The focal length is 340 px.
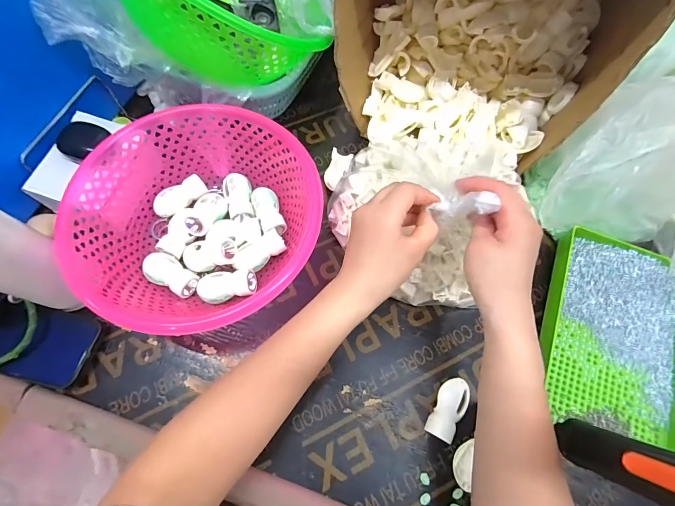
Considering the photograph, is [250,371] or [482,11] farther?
[482,11]

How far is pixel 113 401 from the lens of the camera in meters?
0.36

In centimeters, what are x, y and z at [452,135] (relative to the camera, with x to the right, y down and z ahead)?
(15.2, -15.5, 45.1)

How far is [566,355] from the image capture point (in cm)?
38.2

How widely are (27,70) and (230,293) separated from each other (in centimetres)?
31.8

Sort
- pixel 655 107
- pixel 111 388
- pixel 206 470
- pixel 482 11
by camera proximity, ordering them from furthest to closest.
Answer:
pixel 482 11, pixel 111 388, pixel 655 107, pixel 206 470

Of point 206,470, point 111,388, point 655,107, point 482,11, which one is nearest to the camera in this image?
point 206,470

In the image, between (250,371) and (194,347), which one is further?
(194,347)

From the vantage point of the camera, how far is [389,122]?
0.47 m

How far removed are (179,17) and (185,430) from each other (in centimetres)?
35.9

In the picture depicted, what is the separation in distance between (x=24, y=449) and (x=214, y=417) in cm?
63.8

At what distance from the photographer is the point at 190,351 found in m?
0.39

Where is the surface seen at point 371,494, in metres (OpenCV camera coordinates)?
(0.034, 0.241, 0.340)

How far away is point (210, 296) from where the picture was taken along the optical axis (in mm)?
385

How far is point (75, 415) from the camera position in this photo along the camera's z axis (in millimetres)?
349

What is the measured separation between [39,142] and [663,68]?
814 millimetres

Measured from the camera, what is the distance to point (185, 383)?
14.72 inches

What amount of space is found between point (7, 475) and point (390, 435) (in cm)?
72.6

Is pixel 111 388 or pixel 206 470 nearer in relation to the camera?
pixel 206 470

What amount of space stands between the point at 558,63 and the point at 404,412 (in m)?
0.47

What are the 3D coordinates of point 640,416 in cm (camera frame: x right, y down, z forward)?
(32.0, 17.2, 36.0)

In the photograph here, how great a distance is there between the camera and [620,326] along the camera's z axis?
0.39m

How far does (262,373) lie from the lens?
0.29m
